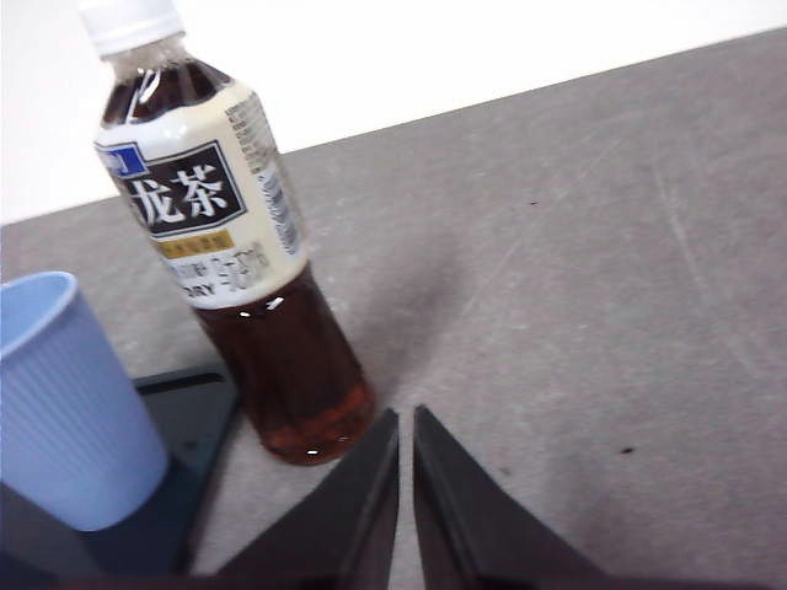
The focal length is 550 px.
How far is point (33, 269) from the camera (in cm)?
58.7
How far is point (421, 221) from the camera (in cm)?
45.4
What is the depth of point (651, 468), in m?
0.225
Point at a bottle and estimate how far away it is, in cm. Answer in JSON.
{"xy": [187, 150], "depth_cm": 19.3}
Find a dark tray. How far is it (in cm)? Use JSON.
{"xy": [192, 402], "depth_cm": 33.3}
